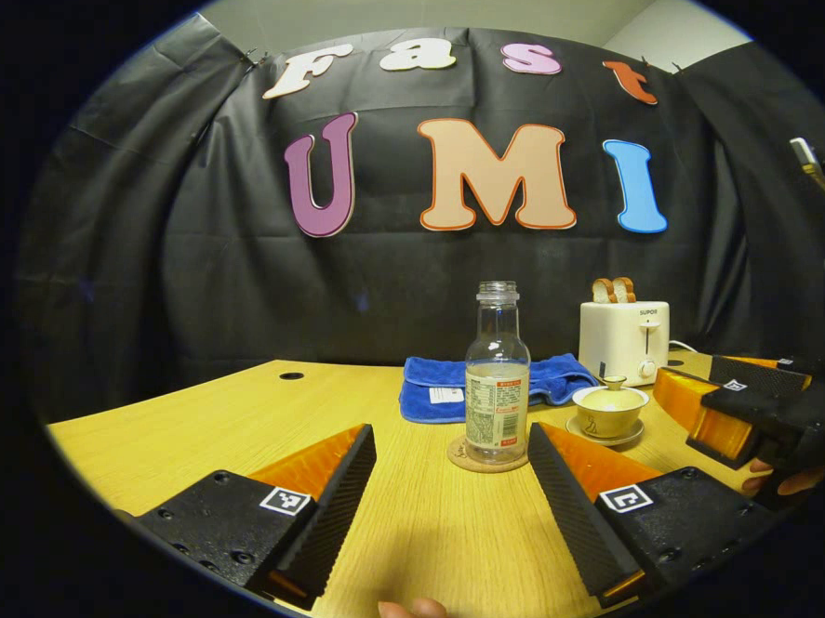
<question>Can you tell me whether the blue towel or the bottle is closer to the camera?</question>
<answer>The bottle</answer>
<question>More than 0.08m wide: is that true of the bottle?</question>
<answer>No</answer>
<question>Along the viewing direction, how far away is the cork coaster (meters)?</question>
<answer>Roughly 0.272m</answer>
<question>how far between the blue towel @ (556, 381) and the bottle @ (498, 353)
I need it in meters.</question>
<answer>Roughly 0.201m</answer>
